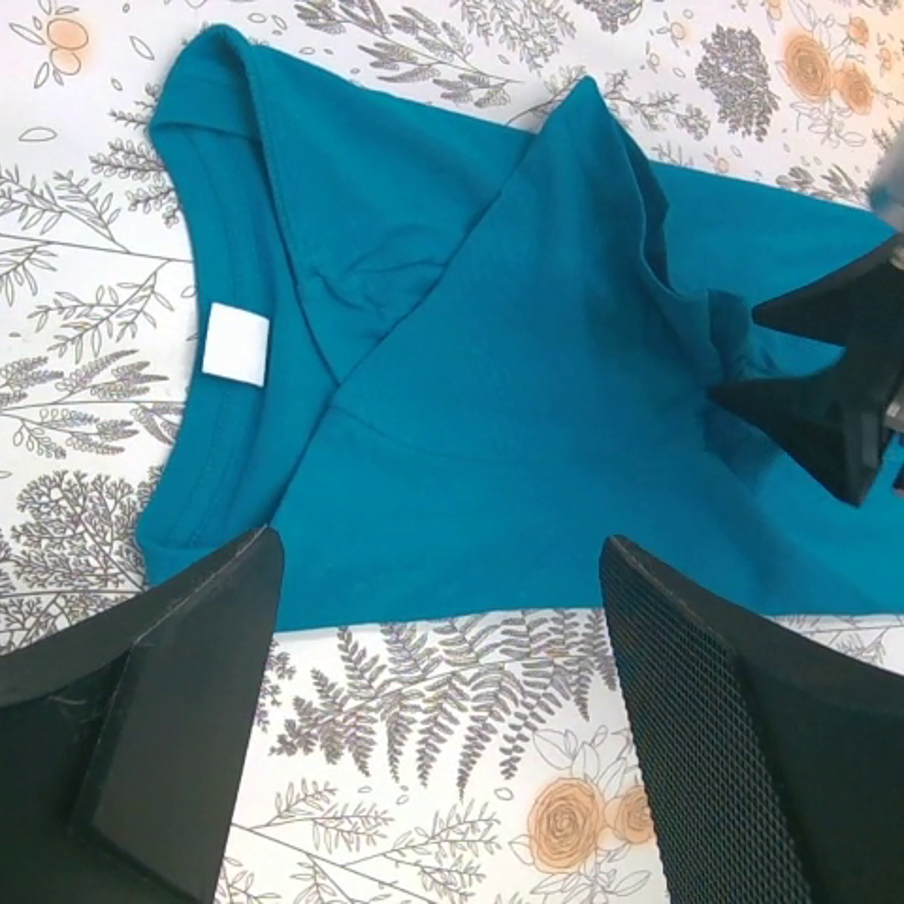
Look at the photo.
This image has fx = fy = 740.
Distance from the jaw tips to the teal fabric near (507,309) along the approach axis? [centimeters] Reply in plain English. In the pointing direction, the distance still to close between the jaws and the teal fabric is 16.8 cm.
How far should the hand move laterally to line up with the teal fabric? [centimeters] Reply in plain English. The lateral offset of the teal fabric from the gripper fingertips is 2.9 cm right.
